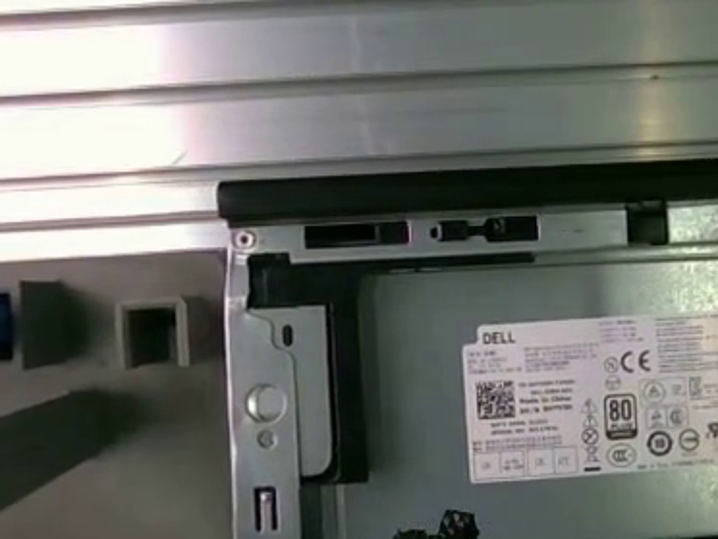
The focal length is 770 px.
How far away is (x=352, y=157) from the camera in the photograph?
365 millimetres

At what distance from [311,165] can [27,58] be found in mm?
145

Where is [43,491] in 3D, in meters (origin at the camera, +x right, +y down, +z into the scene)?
(-0.146, 0.103, 0.356)

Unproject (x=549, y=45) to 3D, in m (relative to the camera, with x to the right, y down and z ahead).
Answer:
(0.092, -0.108, 0.366)

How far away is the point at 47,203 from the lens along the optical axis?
0.366m

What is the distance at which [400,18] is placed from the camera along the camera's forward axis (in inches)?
14.41

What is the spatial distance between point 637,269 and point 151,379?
237 millimetres

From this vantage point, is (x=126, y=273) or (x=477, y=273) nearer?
(x=477, y=273)

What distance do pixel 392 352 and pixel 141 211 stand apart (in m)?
0.201

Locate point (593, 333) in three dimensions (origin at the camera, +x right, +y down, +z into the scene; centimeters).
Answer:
(6.4, 1.7, 20.5)

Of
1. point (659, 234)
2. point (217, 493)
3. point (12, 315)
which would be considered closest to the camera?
point (659, 234)

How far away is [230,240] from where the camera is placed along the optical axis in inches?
7.81

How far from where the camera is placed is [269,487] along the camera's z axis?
0.193 metres

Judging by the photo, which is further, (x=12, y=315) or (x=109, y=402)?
(x=109, y=402)

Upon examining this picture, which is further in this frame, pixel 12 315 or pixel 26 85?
pixel 26 85

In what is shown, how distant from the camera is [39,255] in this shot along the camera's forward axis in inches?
14.38

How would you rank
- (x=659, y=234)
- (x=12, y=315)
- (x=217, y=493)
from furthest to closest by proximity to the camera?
(x=217, y=493), (x=12, y=315), (x=659, y=234)

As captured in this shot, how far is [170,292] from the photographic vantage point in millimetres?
360

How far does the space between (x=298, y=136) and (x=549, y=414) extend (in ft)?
0.676

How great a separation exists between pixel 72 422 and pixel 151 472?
0.159 ft

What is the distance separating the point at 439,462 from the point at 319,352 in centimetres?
4.5

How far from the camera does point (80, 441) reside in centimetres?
33.5

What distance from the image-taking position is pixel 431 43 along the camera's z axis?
1.201 ft
